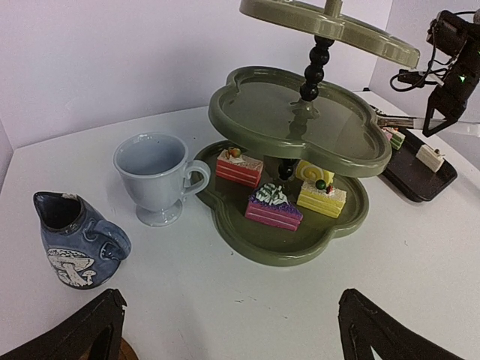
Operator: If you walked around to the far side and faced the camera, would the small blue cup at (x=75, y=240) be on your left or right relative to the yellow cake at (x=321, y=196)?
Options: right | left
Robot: right
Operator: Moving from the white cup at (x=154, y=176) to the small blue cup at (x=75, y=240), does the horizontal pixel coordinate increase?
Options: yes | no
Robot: no
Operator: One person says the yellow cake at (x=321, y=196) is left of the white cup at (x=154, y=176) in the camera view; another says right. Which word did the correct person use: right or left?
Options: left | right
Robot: right
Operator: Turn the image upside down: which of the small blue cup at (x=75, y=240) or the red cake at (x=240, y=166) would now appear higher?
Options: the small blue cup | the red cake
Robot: the small blue cup
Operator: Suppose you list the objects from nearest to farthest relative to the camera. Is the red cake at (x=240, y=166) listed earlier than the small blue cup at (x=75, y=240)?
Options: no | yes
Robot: no
